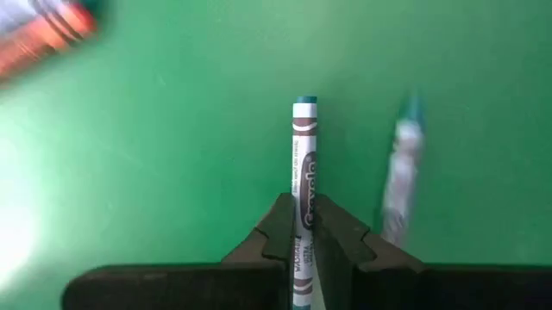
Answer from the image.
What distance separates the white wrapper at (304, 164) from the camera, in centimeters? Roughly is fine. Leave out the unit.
10
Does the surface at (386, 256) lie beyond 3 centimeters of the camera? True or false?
true
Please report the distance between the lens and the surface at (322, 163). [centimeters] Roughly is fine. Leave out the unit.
11
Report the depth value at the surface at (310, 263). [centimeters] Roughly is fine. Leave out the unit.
10
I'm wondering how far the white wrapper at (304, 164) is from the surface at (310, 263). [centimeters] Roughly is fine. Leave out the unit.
4
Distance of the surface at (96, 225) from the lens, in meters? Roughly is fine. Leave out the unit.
0.12
